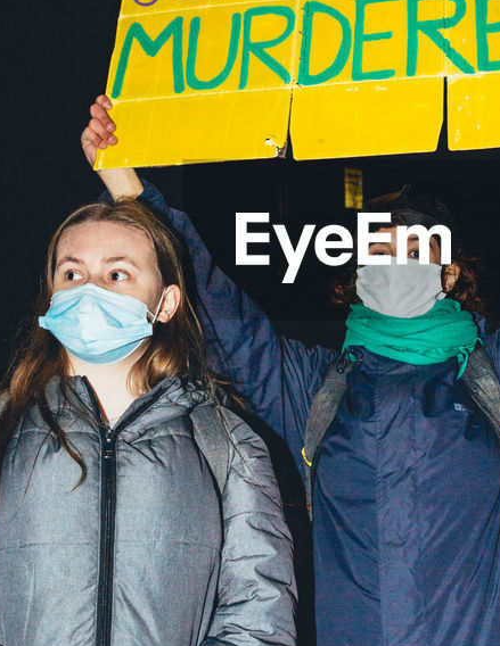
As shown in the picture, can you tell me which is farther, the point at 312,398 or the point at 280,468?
the point at 280,468

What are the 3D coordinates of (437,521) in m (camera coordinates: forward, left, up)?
(2.74, -0.52, -0.54)

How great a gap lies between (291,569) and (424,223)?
132 cm

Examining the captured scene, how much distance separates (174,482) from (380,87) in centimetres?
160

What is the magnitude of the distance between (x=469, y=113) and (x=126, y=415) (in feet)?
5.03

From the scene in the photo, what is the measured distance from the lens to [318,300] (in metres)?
21.4

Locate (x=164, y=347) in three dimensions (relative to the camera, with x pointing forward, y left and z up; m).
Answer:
(2.87, 0.24, -0.07)

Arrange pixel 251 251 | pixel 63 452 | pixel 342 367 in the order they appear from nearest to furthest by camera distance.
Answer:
pixel 63 452 < pixel 342 367 < pixel 251 251

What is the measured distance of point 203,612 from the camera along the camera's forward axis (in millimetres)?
2434

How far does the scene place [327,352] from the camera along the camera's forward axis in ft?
10.8

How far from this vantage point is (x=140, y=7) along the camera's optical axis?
376 centimetres

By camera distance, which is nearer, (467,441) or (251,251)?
(467,441)

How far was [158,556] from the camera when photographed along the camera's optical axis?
7.79 ft

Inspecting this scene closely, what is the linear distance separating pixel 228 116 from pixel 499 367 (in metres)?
1.27

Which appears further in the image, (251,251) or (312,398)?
(251,251)

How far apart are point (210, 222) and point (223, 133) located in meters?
15.1

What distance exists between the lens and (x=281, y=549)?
8.11 feet

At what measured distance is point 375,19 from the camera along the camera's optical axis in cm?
343

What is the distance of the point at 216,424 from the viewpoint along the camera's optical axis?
8.74 ft

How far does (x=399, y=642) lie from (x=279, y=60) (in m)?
1.96

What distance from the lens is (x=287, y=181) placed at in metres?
5.38

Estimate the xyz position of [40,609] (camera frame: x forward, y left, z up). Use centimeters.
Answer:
(234, 46, -63)

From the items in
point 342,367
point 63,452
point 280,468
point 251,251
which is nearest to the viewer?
point 63,452
